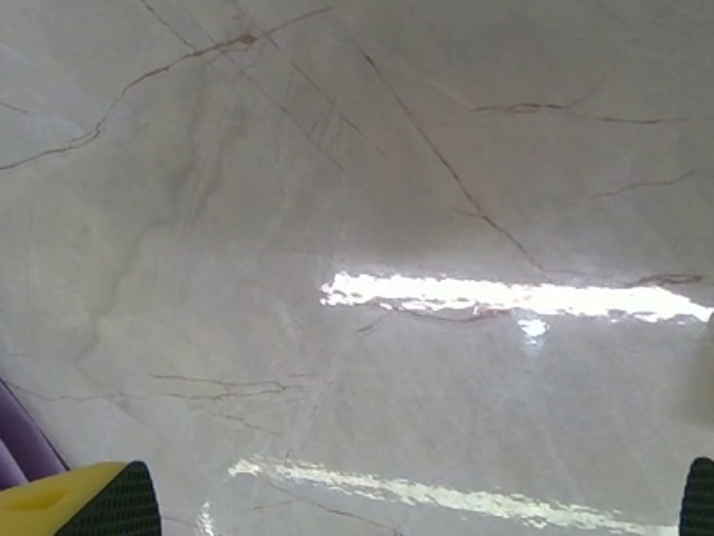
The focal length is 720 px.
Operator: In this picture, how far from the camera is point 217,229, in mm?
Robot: 122
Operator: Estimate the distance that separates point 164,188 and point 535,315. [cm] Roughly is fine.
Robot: 7
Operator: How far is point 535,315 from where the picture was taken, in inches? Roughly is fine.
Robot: 4
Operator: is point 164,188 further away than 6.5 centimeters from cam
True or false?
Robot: True
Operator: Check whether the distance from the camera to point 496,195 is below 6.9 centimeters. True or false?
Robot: False
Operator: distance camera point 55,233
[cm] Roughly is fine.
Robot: 14
